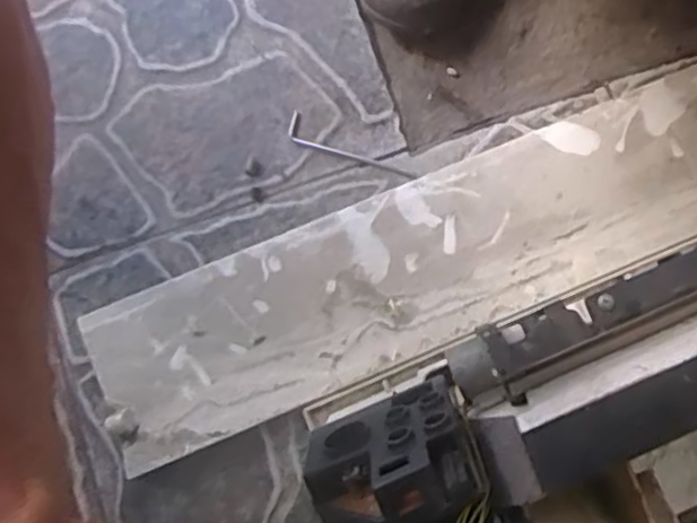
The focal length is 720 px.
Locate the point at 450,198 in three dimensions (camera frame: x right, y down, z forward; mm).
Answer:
(69, -42, 472)

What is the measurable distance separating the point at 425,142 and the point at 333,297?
4.72 inches

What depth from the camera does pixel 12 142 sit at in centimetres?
24.7

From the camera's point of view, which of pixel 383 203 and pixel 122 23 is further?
pixel 122 23

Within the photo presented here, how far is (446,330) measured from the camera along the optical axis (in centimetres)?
45.6

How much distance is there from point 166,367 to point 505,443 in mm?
277

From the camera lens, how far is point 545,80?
478 mm

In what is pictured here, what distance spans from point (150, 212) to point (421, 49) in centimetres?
21.4

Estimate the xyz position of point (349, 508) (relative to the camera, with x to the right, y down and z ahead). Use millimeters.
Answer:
(2, 93, 284)

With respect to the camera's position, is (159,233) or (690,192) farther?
(159,233)

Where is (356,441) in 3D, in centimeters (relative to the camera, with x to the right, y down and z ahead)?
(0.5, 7.0, 29.3)

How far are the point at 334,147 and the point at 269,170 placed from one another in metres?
0.046

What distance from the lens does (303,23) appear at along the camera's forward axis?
50.6 centimetres

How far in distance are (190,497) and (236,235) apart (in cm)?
16.7

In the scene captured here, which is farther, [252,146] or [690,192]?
[252,146]

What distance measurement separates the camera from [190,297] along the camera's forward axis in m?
0.494

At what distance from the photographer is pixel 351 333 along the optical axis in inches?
18.59

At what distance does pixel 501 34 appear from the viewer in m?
0.488

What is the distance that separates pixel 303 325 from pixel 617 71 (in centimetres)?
27.3

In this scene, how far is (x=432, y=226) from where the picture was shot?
1.550 ft

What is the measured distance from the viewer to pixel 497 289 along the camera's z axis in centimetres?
45.8
